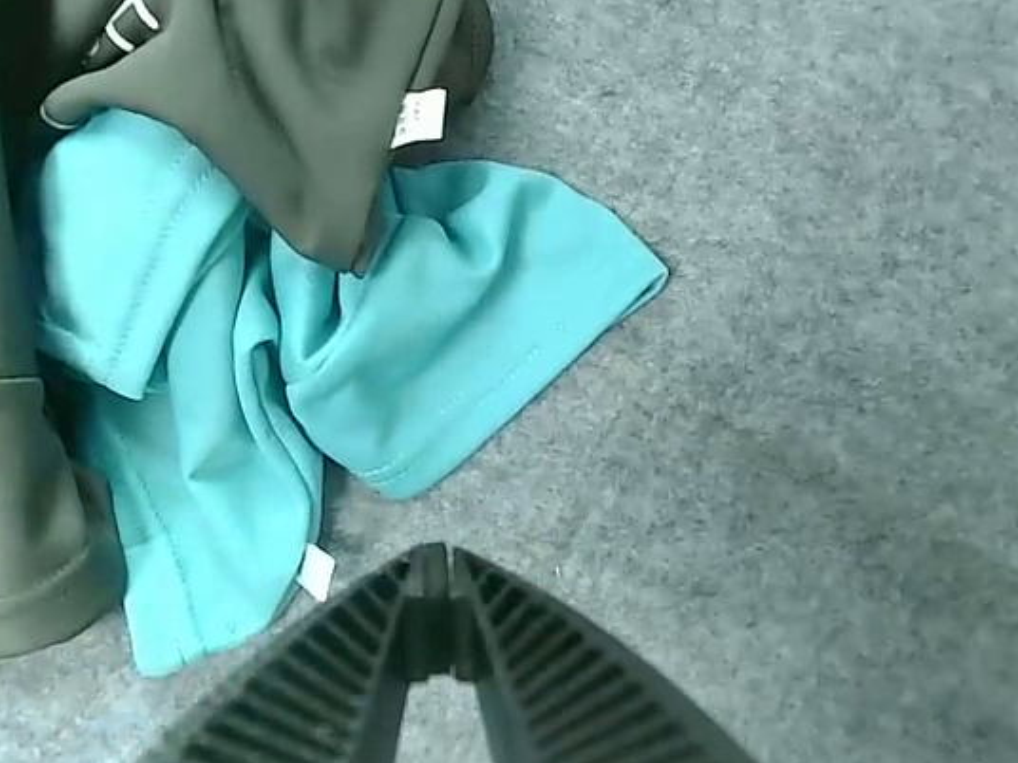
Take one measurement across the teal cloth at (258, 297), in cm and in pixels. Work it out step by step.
True size ≈ 12.9 cm
Endpoints: (103, 112), (420, 490)
Size in pixels = √((420 - 103)² + (490 - 112)²) = 493 px
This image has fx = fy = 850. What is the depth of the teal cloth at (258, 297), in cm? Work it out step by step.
Depth = focal length × true size / size in pixels = 850 × 12.9 / 493 = 22.2 cm
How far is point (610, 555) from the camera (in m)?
0.259
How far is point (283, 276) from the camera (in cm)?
22.5
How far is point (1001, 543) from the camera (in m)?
0.257
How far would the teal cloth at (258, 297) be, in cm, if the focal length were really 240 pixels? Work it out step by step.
Depth = focal length × true size / size in pixels = 240 × 12.9 / 493 = 6.3 cm
